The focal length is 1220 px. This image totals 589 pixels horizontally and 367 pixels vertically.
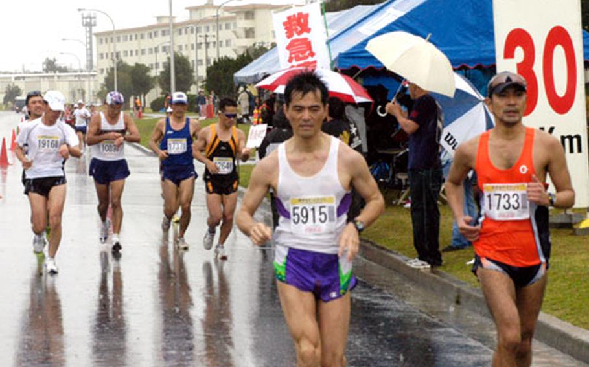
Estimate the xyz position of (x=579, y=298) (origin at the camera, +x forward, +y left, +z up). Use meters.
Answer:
(10.15, -2.37, -0.96)

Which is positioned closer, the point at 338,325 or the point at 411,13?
the point at 338,325

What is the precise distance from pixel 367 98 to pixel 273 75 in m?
1.72

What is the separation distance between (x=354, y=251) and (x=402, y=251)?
8.04 m

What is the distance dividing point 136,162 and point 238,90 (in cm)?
1918

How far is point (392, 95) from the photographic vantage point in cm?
2027

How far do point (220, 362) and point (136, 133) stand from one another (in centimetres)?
689

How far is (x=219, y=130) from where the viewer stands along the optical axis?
1435cm

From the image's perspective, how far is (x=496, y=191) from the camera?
6.55 metres

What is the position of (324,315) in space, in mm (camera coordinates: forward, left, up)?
(6281, -153, -679)

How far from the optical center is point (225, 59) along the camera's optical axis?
69.2 m

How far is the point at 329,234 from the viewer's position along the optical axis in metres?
6.29

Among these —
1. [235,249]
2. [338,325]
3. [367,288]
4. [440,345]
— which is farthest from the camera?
[235,249]

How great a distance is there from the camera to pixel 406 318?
10281 millimetres

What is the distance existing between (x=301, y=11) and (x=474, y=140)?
35.4 feet

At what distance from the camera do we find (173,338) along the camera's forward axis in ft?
30.6

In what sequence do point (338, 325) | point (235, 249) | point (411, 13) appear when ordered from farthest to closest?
point (411, 13), point (235, 249), point (338, 325)

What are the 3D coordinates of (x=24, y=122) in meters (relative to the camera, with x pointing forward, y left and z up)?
(13.97, 3.08, 0.70)

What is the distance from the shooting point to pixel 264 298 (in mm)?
11344

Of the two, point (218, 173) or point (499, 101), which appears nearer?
point (499, 101)

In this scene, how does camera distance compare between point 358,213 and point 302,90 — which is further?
point 358,213

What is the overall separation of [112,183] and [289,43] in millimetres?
3979

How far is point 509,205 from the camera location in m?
6.51
